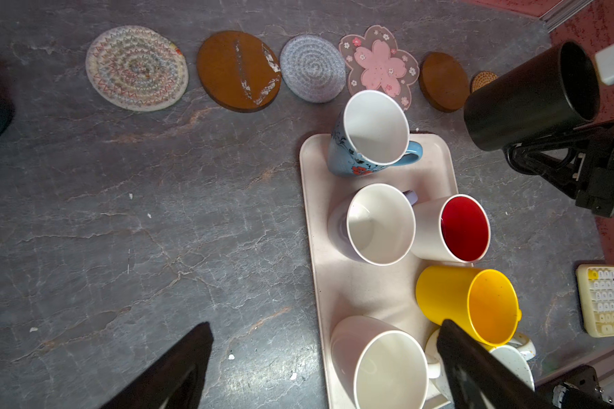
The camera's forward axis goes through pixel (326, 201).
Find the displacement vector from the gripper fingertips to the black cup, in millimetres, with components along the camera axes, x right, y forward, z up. (216, 145, 155)
